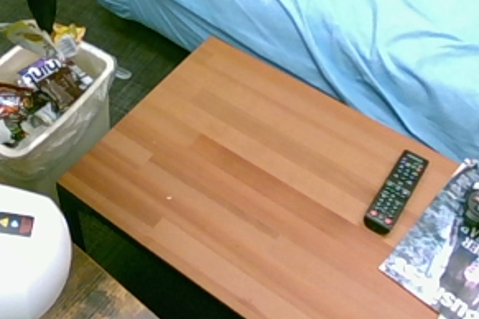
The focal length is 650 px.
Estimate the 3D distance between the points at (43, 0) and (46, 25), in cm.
5.0
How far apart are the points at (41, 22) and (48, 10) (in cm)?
3.2
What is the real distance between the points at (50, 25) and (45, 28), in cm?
1.1
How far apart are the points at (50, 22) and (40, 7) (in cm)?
3.3
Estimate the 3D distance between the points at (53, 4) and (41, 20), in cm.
3.8
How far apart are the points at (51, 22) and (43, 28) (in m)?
0.02
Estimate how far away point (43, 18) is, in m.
1.14
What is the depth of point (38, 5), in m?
1.13
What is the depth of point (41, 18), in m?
1.15
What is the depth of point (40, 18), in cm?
114.7
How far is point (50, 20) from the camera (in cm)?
114.5
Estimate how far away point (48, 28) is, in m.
1.15
